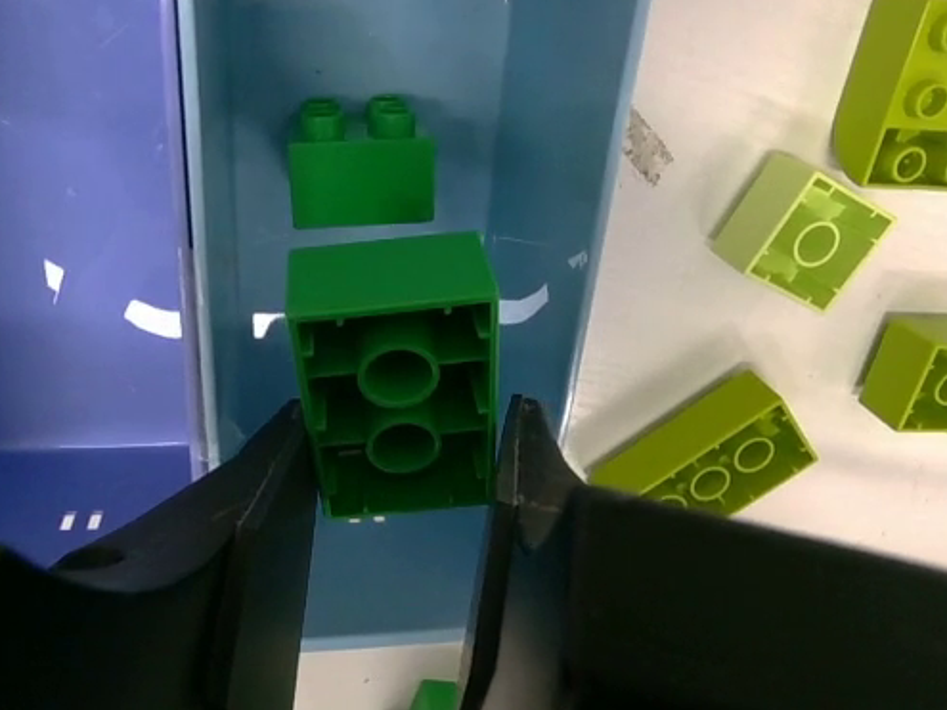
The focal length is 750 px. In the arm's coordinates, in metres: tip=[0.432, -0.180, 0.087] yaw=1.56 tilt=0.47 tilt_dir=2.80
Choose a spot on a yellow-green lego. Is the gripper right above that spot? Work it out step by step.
Yellow-green lego: pixel (934, 377)
Spot straight below the gripper: (361, 422)
Gap right in the picture ≈ 0.185 m
Gap up in the picture ≈ -0.030 m, after correcting for the viewing angle (in raw pixels, the point is above the landing spot)
Picture right, in the arm's axes = (cos(yaw), sin(yaw)) = (cos(1.56), sin(1.56)) = (0.011, 1.000)
Picture up, in the arm's axes = (-sin(yaw), cos(yaw)) = (-1.000, 0.011)
Move = gap right * picture right + gap up * picture up = 0.185 * (0.011, 1.000) + (-0.030) * (-1.000, 0.011) = (0.032, 0.185) m
Target = tip + move = (0.432, -0.180) + (0.032, 0.185) = (0.464, 0.005) m
Distance to move = sqrt(0.032^2 + 0.185^2) = 0.188 m
Lined up (within 0.02 m)? 0.188 >= 0.02, so no
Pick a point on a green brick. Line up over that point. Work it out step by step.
Green brick: pixel (798, 234)
Spot straight below the gripper: (361, 422)
Gap right in the picture ≈ 0.125 m
Gap up in the picture ≈ 0.019 m
Picture right, in the arm's axes = (cos(yaw), sin(yaw)) = (cos(1.56), sin(1.56)) = (0.011, 1.000)
Picture up, in the arm's axes = (-sin(yaw), cos(yaw)) = (-1.000, 0.011)
Move = gap right * picture right + gap up * picture up = 0.125 * (0.011, 1.000) + 0.019 * (-1.000, 0.011) = (-0.018, 0.125) m
Target = tip + move = (0.432, -0.180) + (-0.018, 0.125) = (0.414, -0.055) m
Distance to move = sqrt((-0.018)^2 + 0.125^2) = 0.126 m
Lined up already (within 0.02 m)? 0.126 >= 0.02, so no
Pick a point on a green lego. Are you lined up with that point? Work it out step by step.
Green lego: pixel (395, 316)
Spot straight below the gripper: (361, 422)
Gap right in the picture ≈ 0.004 m
Gap up in the picture ≈ 0.030 m
Picture right, in the arm's axes = (cos(yaw), sin(yaw)) = (cos(1.56), sin(1.56)) = (0.011, 1.000)
Picture up, in the arm's axes = (-sin(yaw), cos(yaw)) = (-1.000, 0.011)
Move = gap right * picture right + gap up * picture up = 0.004 * (0.011, 1.000) + 0.030 * (-1.000, 0.011) = (-0.030, 0.004) m
Target = tip + move = (0.432, -0.180) + (-0.030, 0.004) = (0.402, -0.176) m
Distance to move = sqrt((-0.030)^2 + 0.004^2) = 0.030 m
Lined up (within 0.02 m)? 0.030 >= 0.02, so no
